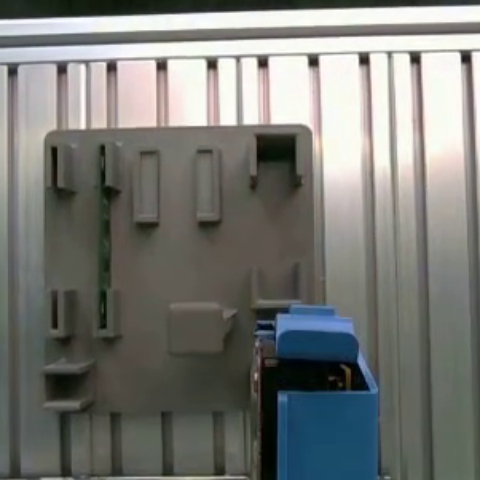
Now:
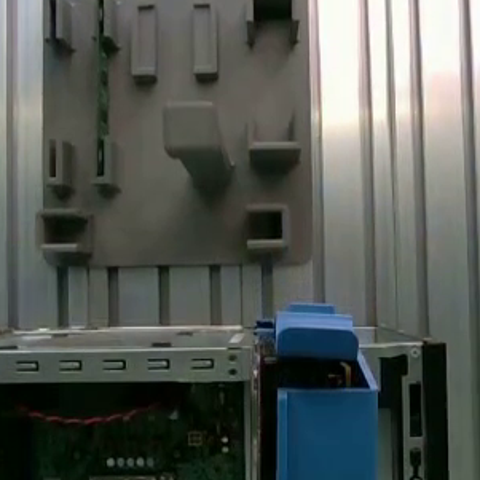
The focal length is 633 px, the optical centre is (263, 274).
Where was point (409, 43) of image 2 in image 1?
[414, 184]
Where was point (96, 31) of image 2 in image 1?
[98, 178]
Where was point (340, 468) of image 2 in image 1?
moved
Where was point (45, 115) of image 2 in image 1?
[46, 259]
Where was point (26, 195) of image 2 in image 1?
[27, 337]
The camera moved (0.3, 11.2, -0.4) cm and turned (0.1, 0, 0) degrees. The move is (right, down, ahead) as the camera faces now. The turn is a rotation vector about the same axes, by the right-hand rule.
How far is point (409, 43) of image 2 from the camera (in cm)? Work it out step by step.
Same point in image 1: (414, 184)
Lens distortion: small
Corrected for the turn = (414, 184) rotated by (-0.1, 0, 0) degrees = (414, 185)
Parallax in y = 185 - 43 = 142 px
Pixels from centre = 185 - 274 = -89 px
Depth = (focal length * move down - pixels from centre * move ahead) / parallax = (633 * 11.2 - (-89) * (-0.4)) / 142 = (7089.6 - 35.6) / 142 = 7054 / 142 = 49.7 cm
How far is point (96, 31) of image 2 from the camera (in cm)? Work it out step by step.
Same point in image 1: (98, 178)
Lens distortion: small
Corrected for the turn = (98, 178) rotated by (-0.1, 0, 0) degrees = (98, 179)
Parallax in y = 179 - 31 = 148 px
Pixels from centre = 179 - 274 = -95 px
Depth = (focal length * move down - pixels from centre * move ahead) / parallax = (633 * 11.2 - (-95) * (-0.4)) / 148 = (7089.6 - 38) / 148 = 7051.6 / 148 = 47.6 cm
